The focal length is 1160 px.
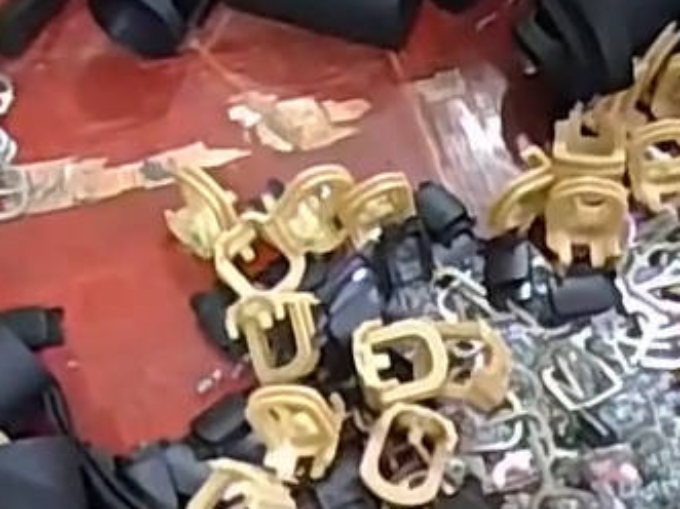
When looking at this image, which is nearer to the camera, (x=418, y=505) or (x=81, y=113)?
(x=418, y=505)

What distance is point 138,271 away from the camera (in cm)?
34.4

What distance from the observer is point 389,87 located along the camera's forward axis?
0.373 metres

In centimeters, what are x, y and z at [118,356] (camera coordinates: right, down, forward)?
(-6.3, 2.9, 33.2)

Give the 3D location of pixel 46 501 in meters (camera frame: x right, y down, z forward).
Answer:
(-0.068, 0.058, 0.274)

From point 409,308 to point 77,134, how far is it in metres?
0.123

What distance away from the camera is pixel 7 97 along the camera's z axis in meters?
0.379

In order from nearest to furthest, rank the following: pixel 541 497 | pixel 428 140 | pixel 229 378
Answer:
pixel 541 497, pixel 229 378, pixel 428 140

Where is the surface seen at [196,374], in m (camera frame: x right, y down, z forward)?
(-0.041, 0.034, 0.330)

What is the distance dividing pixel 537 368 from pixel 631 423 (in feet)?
0.099

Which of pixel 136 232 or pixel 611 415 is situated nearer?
pixel 611 415

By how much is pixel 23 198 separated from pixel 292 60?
9.5 cm

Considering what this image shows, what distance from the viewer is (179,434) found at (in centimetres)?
31.8

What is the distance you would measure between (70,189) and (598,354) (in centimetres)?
16.7

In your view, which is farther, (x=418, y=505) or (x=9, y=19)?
(x=9, y=19)

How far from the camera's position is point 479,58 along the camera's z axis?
1.233ft

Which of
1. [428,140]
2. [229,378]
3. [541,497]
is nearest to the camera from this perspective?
[541,497]

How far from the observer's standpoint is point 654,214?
0.334 m

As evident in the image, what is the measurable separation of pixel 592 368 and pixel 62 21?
209 millimetres

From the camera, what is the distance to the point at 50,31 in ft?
1.283

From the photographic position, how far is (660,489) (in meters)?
0.286

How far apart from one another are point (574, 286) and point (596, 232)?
20 mm

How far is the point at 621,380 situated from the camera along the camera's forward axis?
1.016 feet
